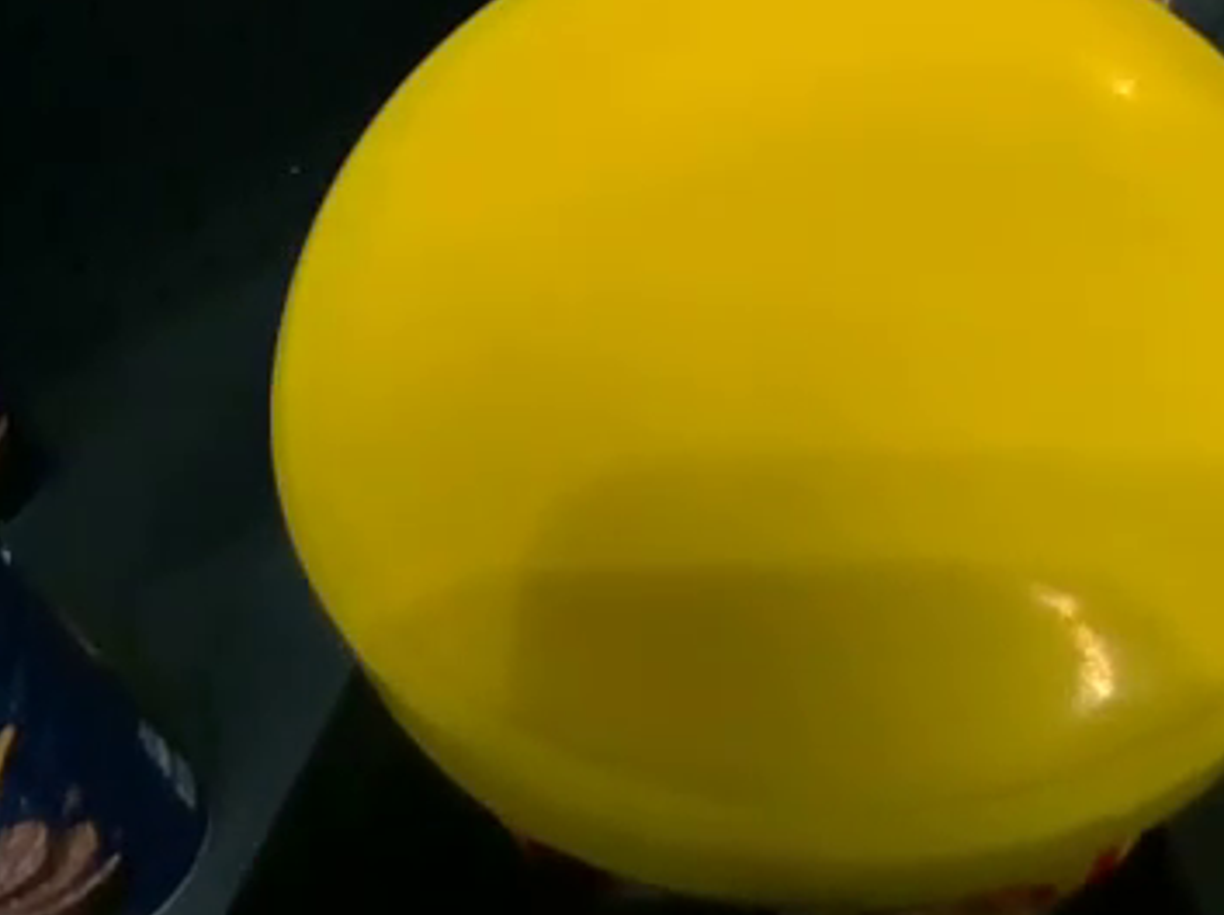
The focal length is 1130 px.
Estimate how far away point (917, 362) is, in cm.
6.7
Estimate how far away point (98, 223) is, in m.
0.477
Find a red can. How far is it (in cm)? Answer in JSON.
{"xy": [837, 400], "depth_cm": 6.6}
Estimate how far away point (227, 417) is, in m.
0.462
